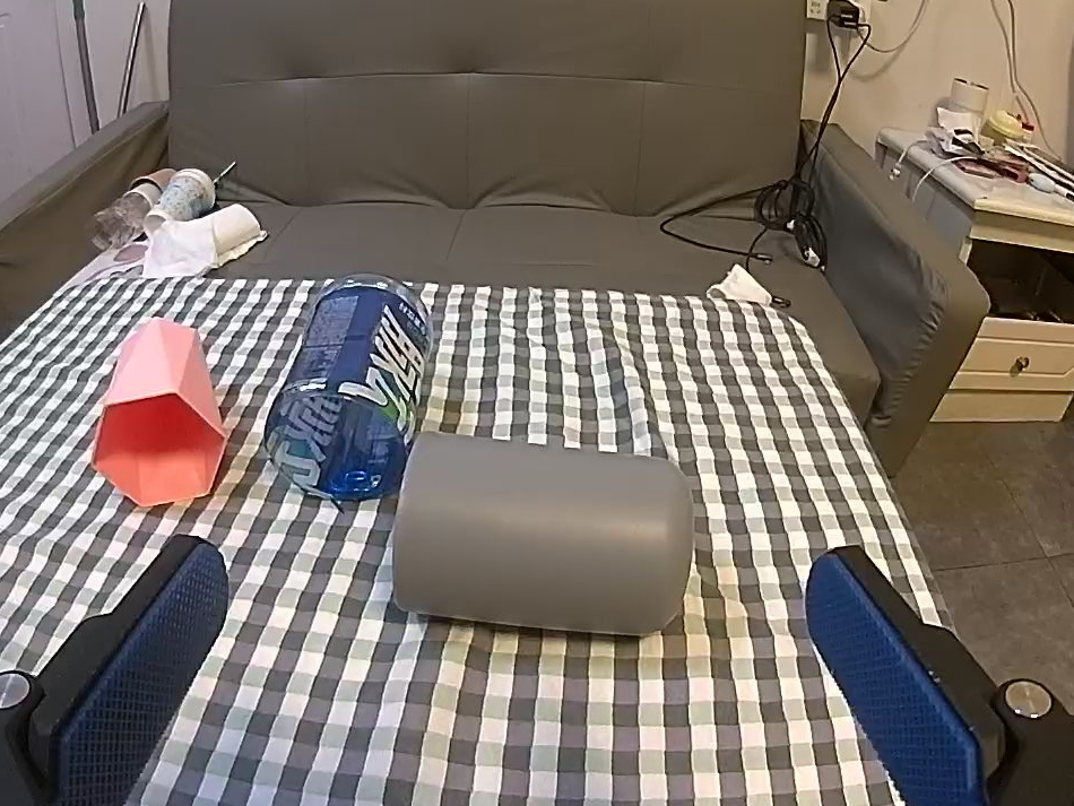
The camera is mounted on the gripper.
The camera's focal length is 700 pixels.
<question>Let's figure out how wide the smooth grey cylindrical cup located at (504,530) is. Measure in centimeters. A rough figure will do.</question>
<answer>7</answer>
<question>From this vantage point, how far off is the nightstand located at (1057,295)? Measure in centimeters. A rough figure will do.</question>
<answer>114</answer>
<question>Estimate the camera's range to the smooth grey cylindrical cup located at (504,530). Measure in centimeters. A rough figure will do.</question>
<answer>23</answer>
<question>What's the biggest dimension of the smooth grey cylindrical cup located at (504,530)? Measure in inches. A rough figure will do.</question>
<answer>4</answer>
